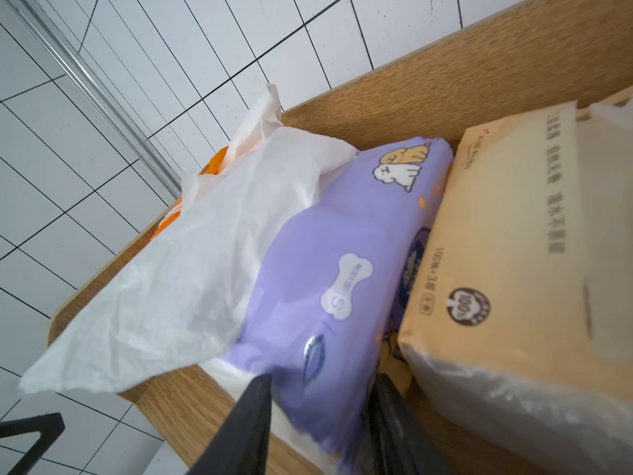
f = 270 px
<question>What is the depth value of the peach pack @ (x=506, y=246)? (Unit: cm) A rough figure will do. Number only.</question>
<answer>8</answer>
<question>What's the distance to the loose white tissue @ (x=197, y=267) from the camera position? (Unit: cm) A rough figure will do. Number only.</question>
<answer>10</answer>
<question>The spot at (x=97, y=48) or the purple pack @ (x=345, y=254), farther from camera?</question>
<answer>spot at (x=97, y=48)</answer>
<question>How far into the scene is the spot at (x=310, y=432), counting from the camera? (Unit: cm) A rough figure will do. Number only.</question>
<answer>8</answer>
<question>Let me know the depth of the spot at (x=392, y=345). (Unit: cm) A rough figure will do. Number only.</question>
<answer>10</answer>
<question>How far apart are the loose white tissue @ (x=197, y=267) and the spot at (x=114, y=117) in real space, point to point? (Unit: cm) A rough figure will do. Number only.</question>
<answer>62</answer>
